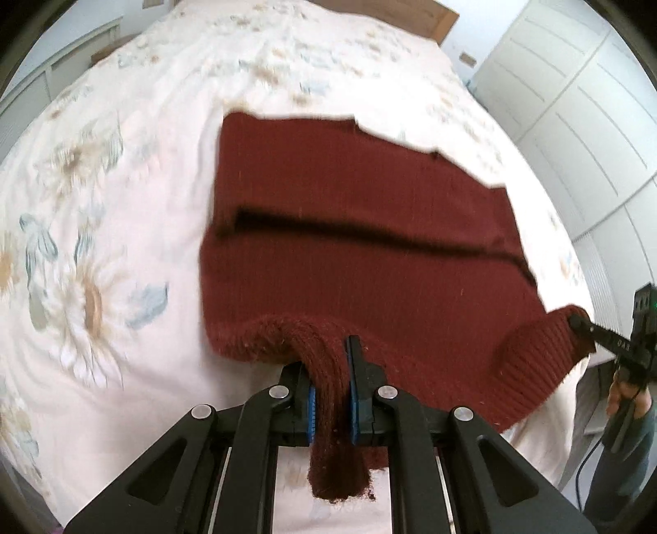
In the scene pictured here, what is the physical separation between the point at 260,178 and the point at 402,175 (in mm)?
190

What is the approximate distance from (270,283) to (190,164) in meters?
0.177

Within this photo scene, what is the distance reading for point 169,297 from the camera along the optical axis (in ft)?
0.583

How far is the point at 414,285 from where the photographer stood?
240mm

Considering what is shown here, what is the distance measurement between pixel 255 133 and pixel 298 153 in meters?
0.065

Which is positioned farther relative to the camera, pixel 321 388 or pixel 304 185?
pixel 304 185

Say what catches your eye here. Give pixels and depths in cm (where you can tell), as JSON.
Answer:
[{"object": "pale floral bedspread", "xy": [103, 267]}, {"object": "dark red knitted sweater", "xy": [361, 247], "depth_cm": 24.3}]

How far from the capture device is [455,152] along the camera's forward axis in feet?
1.513

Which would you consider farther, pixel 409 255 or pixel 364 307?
pixel 409 255

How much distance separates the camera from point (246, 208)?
0.216 m

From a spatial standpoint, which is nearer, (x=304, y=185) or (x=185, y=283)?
(x=185, y=283)

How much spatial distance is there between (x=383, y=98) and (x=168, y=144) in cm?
48.3

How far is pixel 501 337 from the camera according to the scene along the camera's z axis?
23.8 cm

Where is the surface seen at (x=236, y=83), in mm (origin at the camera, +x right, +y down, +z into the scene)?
(-173, -359, 344)

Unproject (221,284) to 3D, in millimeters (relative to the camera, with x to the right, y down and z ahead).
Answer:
(-88, 7, 193)

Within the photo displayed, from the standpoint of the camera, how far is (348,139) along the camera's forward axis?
1.042 ft

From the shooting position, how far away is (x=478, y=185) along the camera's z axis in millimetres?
387

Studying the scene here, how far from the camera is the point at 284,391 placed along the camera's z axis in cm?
7.7
